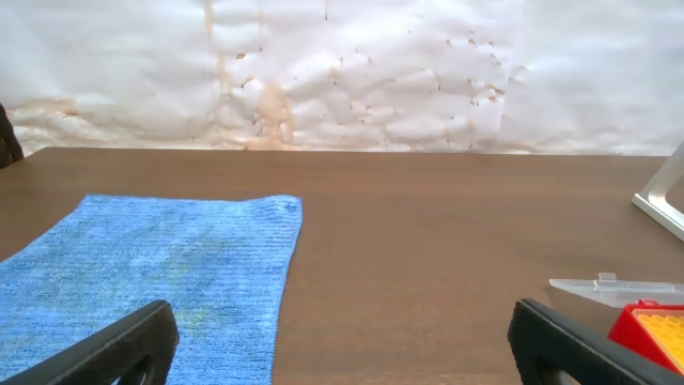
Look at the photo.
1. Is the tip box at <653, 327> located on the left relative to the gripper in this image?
no
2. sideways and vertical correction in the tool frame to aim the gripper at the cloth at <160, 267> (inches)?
left 7.6 in / down 6.0 in
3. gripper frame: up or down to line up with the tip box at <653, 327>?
down
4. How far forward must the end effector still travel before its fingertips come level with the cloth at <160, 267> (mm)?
201 mm
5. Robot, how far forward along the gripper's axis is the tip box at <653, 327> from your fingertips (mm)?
118 mm
